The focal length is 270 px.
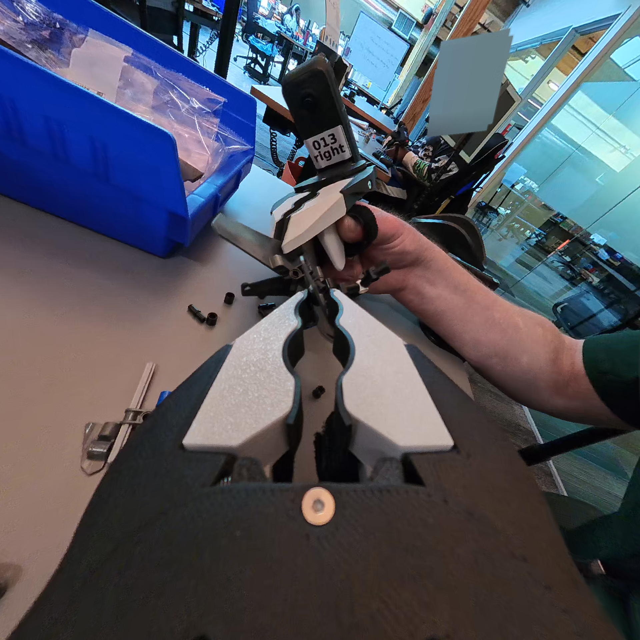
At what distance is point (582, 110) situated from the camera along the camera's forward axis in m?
2.816

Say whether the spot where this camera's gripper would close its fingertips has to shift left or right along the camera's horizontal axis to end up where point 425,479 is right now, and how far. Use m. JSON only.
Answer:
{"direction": "right", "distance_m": 0.022}

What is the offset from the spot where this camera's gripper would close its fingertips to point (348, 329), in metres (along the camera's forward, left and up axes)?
(-0.050, -0.011, -0.019)

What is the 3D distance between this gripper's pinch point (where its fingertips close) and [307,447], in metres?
0.105

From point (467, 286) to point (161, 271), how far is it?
30.2 cm

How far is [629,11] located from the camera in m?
2.452

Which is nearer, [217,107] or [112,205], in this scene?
[112,205]

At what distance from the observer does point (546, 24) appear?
3.661 meters

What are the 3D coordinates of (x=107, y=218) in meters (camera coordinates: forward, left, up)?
(0.200, 0.158, 0.076)

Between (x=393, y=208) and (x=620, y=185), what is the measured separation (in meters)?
2.415

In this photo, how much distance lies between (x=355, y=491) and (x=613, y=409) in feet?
1.286

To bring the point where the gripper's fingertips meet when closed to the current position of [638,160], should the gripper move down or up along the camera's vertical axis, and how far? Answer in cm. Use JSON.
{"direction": "up", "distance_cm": 139.4}

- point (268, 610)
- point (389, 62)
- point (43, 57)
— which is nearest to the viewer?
point (268, 610)

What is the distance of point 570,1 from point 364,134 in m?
4.221

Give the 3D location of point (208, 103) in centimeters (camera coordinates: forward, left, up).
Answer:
(28.7, 11.9, 23.1)

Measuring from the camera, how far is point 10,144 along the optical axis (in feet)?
0.548

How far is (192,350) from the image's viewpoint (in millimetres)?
187

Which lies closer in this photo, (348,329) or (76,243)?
(348,329)

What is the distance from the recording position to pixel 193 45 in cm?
251.0

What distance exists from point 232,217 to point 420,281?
22.8 centimetres

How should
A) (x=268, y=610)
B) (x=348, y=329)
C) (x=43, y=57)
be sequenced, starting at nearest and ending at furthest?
1. (x=268, y=610)
2. (x=348, y=329)
3. (x=43, y=57)

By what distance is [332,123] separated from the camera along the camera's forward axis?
24.0 centimetres

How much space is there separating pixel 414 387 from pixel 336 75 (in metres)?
1.709

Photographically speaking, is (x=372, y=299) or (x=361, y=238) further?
(x=372, y=299)

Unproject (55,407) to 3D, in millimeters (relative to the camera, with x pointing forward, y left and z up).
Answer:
(134, 132, -44)

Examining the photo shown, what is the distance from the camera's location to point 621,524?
24.2cm

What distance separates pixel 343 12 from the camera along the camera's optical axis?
4.562 metres
